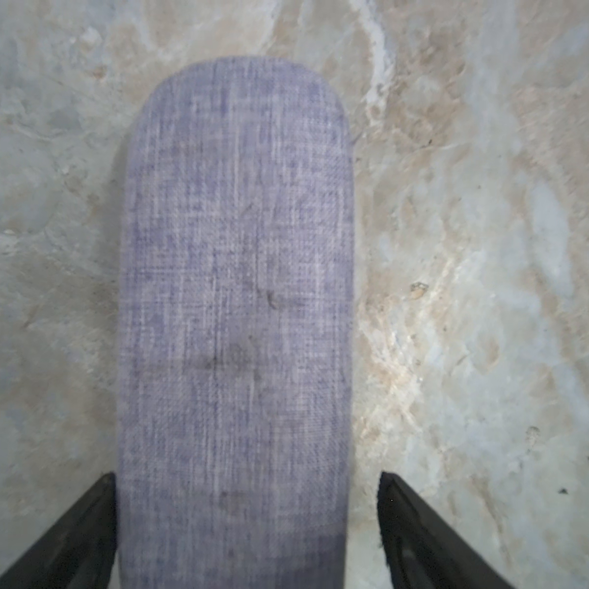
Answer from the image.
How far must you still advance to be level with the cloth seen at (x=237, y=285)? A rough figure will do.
1 cm

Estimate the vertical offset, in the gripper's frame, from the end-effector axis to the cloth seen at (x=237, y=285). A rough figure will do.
6 cm up

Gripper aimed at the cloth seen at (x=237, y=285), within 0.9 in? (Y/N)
N

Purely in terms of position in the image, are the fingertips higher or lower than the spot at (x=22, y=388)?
lower

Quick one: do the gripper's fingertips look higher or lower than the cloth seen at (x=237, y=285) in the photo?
lower

